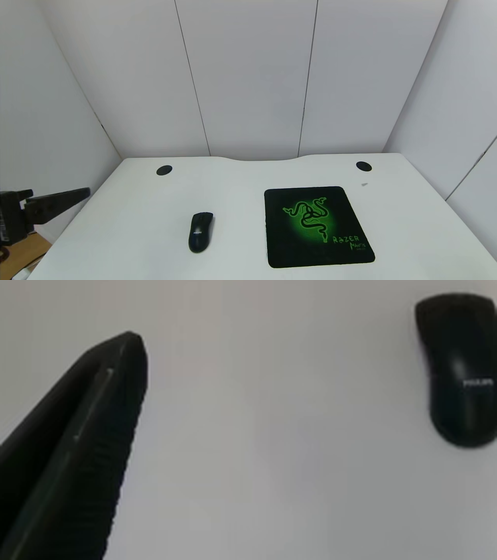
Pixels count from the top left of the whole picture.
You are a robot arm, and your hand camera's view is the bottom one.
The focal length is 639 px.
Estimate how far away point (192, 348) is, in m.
0.452
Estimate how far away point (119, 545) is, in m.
0.402
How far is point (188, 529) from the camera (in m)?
0.409
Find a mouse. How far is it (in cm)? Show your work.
Position in the image: (462, 372)
Edges: (453, 292), (476, 446)
Size in pixels = sqrt((476 - 453)^2 + (446 - 292)^2) = 156 px
Actual size: about 11.0 cm
Depth = focal length * actual size / size in pixels = 639 * 11.0 / 156 = 45.1 cm
